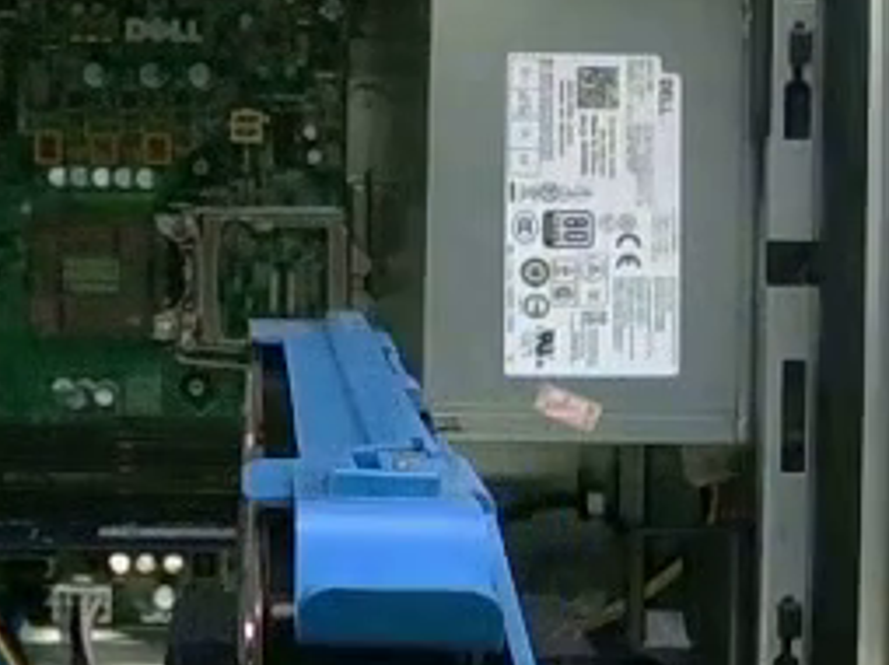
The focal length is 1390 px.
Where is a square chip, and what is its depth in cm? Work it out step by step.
Location: (89, 264)
Edge pixels: (29, 276), (152, 276)
Apparent span = 152 - 29 = 123 px
Physical span ~ 4.2 cm
Depth = focal length * physical span / apparent span = 1390 * 4.2 / 123 = 47.5 cm
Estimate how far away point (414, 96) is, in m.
0.36
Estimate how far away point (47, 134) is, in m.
0.47
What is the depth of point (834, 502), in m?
0.32
